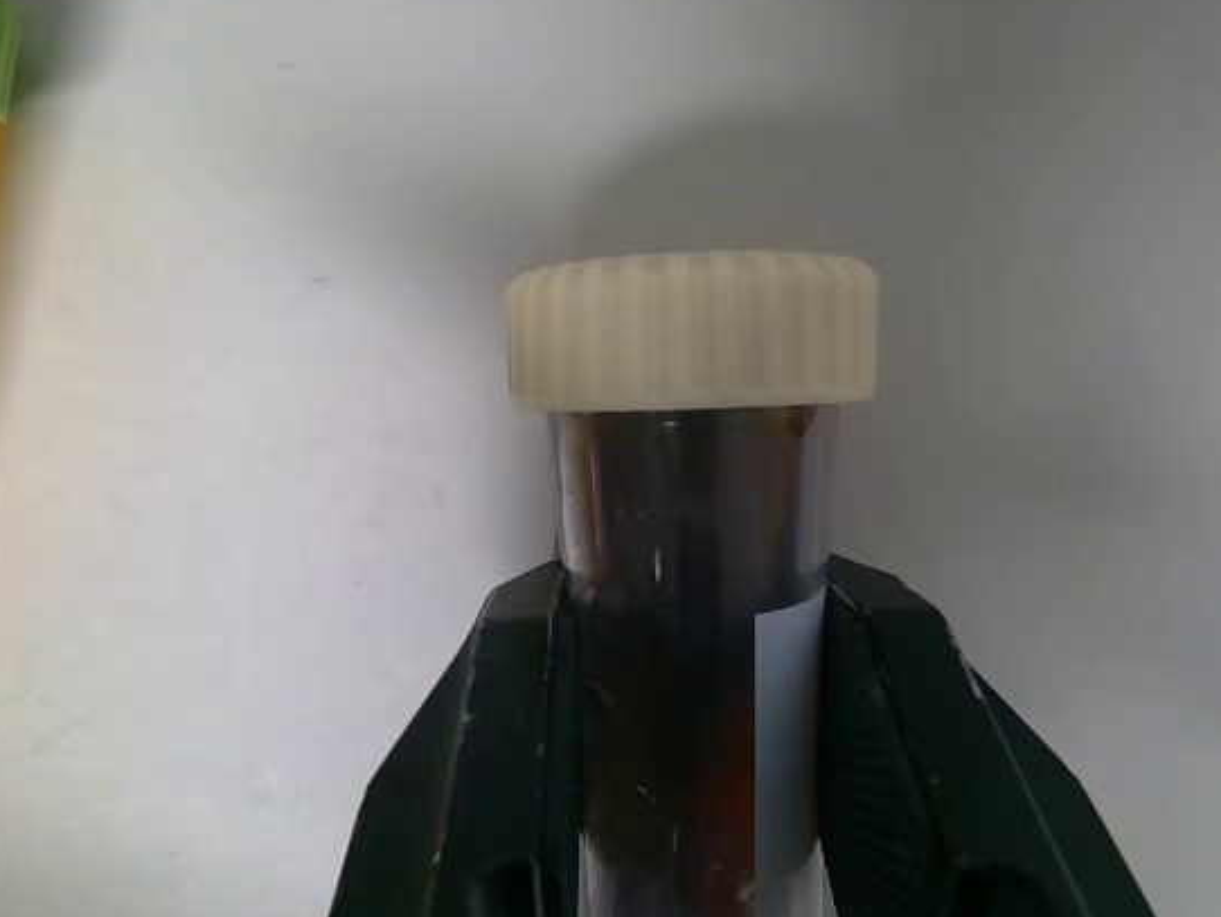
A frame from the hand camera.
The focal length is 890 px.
What's the end-to-end length of the cap, in mm?
Answer:
34
Jaw opening for the cap, in mm?
Answer:
12
